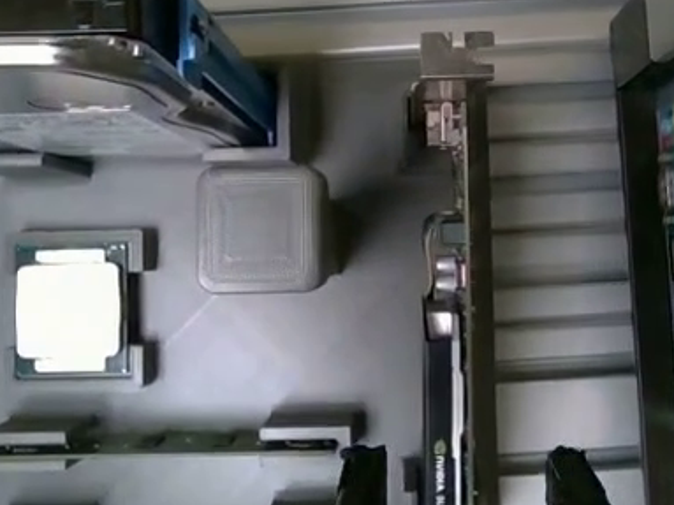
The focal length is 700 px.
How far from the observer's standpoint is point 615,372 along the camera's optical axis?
289 millimetres

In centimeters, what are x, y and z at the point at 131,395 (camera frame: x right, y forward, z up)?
(-8.5, 30.5, -5.9)

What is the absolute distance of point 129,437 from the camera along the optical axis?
30.1cm

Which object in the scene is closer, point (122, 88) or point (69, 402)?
point (122, 88)

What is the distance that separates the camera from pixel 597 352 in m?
0.290

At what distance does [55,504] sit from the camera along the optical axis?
0.309 m

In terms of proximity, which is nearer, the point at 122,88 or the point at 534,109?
the point at 122,88

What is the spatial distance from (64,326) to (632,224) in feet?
0.767

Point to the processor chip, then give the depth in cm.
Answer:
(67, 310), 29.2 cm

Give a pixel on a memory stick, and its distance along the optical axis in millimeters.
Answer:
[166,440], 292 millimeters

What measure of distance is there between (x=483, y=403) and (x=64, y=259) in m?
0.183

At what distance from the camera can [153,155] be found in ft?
0.942

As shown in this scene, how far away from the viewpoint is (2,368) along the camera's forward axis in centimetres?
30.9

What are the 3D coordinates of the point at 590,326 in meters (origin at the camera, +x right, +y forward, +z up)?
(0.109, 0.290, -0.032)

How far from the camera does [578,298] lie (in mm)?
290

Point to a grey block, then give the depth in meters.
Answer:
(263, 227), 0.157 meters

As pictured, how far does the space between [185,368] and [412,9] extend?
0.601 ft

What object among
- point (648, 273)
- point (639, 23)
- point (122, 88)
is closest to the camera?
point (122, 88)

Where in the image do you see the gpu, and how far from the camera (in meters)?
[449, 359], 0.216 meters

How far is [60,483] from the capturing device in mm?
308

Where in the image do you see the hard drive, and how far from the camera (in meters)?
(16,67), 0.161 meters

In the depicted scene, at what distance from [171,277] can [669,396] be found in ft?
0.693
